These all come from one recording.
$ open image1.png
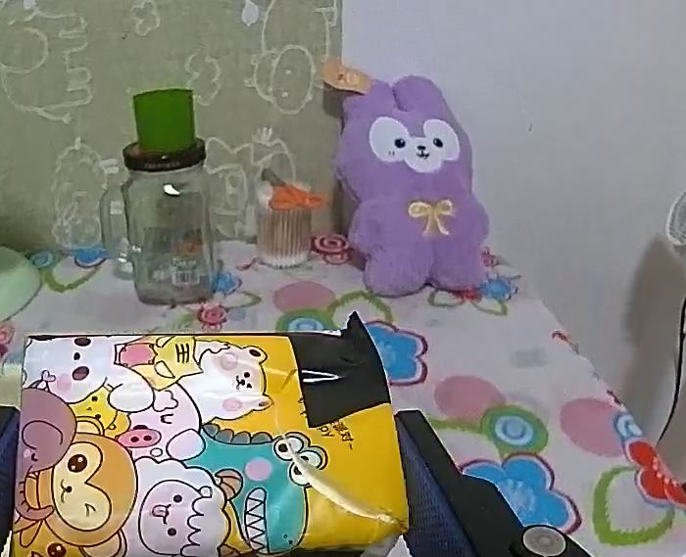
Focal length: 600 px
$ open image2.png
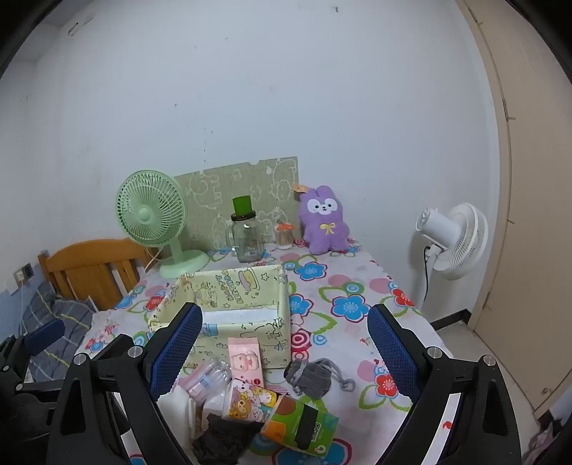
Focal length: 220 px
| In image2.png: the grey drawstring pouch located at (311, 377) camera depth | 23.5cm |
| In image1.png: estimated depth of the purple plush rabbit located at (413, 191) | 54.9cm |
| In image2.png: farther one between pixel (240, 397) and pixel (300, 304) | pixel (300, 304) |
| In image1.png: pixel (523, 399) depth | 43.3cm |
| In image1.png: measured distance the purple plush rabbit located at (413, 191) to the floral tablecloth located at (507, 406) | 21.9cm |
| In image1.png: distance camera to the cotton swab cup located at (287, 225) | 58.3cm |
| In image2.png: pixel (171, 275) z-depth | 59.9cm |
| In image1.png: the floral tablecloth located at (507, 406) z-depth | 42.5cm |
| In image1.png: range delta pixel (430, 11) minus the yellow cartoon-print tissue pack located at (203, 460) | 49.9cm |
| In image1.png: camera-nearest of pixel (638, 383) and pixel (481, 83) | pixel (481, 83) |
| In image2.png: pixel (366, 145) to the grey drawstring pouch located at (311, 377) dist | 71.9cm |
